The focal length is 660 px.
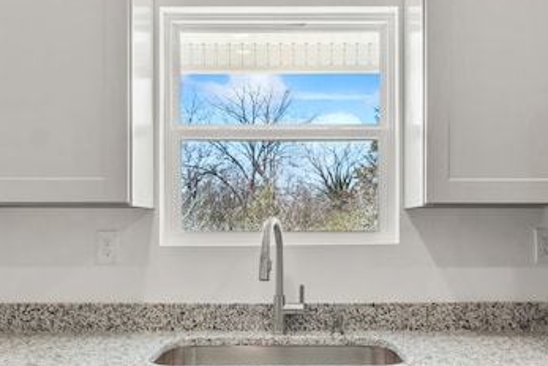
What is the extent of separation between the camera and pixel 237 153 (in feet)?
7.82

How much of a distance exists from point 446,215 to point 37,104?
4.46 feet

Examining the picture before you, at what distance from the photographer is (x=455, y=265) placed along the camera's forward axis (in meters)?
2.24

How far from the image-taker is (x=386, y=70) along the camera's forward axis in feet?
7.77

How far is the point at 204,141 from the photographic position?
7.79 feet

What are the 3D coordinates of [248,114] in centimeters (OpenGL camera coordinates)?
(-9, 25, -239)

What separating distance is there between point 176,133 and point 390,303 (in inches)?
37.7

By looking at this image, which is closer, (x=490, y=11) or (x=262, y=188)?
(x=490, y=11)

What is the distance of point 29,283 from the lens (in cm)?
224

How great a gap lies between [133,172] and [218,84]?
23.3 inches

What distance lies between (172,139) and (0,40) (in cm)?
66

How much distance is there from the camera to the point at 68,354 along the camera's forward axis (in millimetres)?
1820

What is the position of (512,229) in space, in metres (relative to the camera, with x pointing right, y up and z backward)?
(0.82, -0.16, -2.25)

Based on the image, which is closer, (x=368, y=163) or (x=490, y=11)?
(x=490, y=11)

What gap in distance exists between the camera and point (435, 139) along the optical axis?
1936mm

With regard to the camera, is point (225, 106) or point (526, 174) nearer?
point (526, 174)

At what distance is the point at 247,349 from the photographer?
6.97 feet

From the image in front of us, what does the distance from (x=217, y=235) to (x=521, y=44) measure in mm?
1168

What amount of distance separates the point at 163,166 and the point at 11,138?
1.84ft

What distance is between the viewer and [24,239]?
225 centimetres

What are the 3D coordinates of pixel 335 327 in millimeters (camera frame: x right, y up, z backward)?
(209, -492, -2214)
